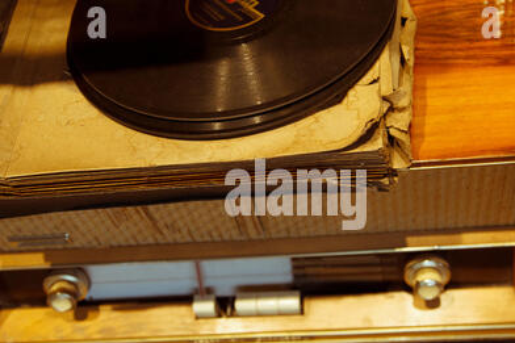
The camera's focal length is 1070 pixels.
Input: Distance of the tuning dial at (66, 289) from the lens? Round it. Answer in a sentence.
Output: Measured from the camera, the tuning dial at (66, 289) is 82 centimetres away.
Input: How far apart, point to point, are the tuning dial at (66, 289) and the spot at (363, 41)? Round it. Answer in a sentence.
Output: Measured point to point, the tuning dial at (66, 289) and the spot at (363, 41) are 30 centimetres apart.
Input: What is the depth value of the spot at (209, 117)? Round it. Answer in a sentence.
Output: From the lens, the spot at (209, 117) is about 69 centimetres away.
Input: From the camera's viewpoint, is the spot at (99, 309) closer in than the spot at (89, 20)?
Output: nope
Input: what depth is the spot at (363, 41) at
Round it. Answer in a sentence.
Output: Relative to the camera, the spot at (363, 41) sits at a depth of 71 centimetres.
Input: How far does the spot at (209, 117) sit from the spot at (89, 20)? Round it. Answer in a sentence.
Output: The distance separating the spot at (89, 20) and the spot at (209, 117) is roughly 13 centimetres.
